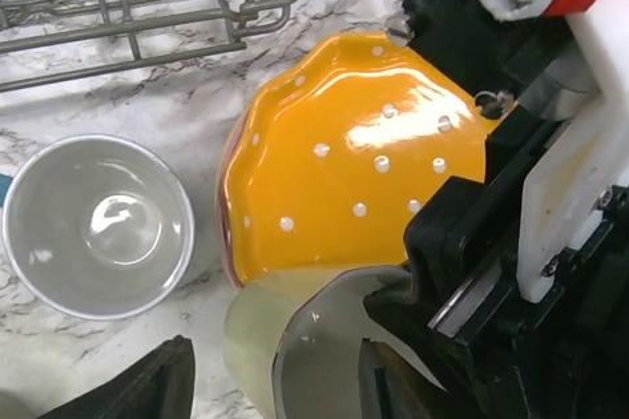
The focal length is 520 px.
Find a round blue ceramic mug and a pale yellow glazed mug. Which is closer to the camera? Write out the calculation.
Round blue ceramic mug: pixel (99, 220), depth ≈ 31.9 cm
Pale yellow glazed mug: pixel (290, 319), depth ≈ 17.8 cm
Depths: 17.8 < 31.9
Answer: pale yellow glazed mug
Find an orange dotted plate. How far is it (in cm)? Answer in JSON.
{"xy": [346, 141], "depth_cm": 30.7}
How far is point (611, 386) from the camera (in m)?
0.113
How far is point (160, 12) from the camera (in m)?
0.320
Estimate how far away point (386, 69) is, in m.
0.304
